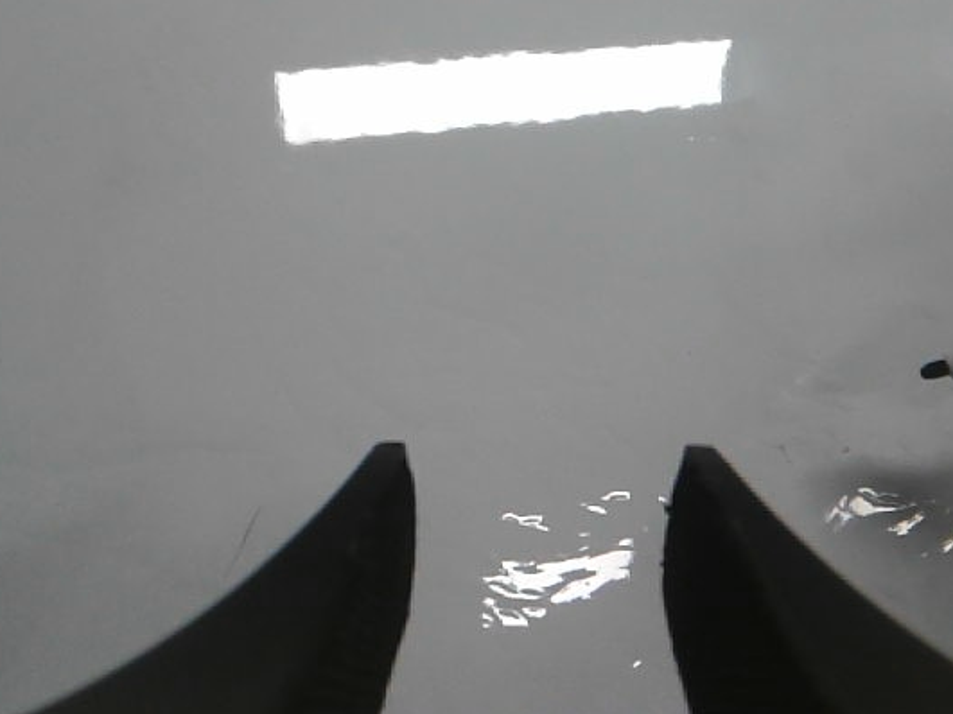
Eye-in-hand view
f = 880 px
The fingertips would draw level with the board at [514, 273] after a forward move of 5.3in.
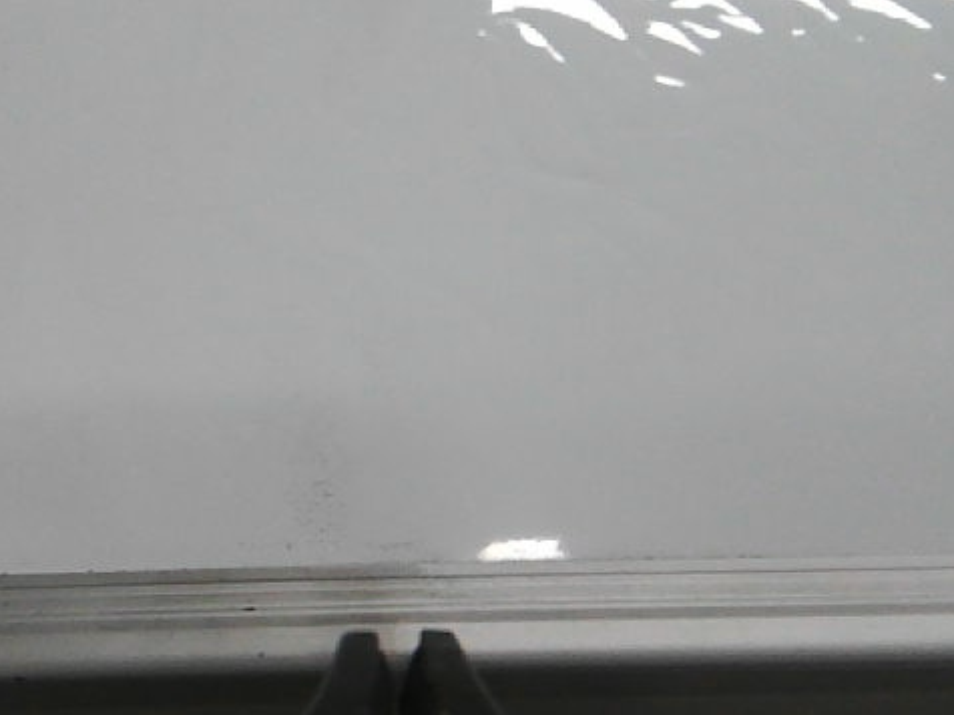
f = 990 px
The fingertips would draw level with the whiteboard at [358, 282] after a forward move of 3.7in.
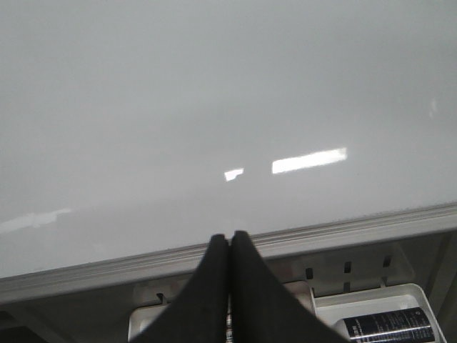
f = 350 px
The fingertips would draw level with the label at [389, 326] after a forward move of 7.1in.
